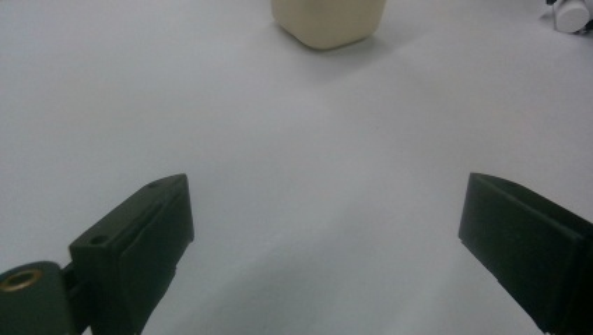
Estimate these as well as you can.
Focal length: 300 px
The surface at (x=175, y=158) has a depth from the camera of 17.6 centimetres.
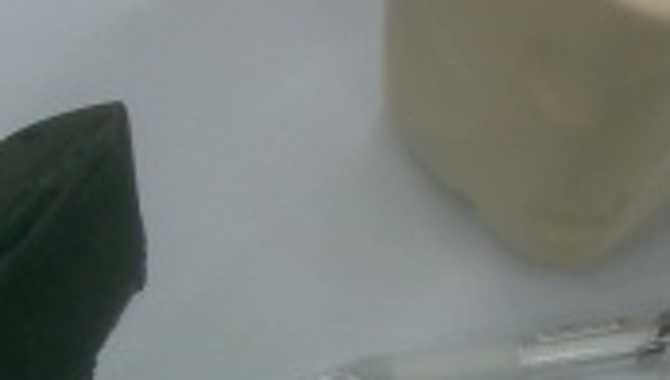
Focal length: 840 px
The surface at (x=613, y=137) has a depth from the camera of 15.9 centimetres.
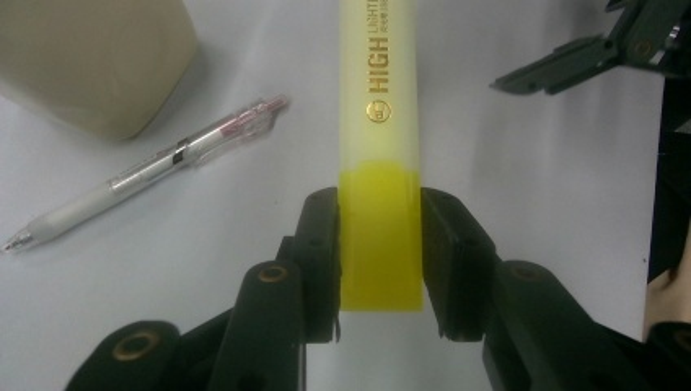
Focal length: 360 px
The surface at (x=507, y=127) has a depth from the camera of 20.0 centimetres.
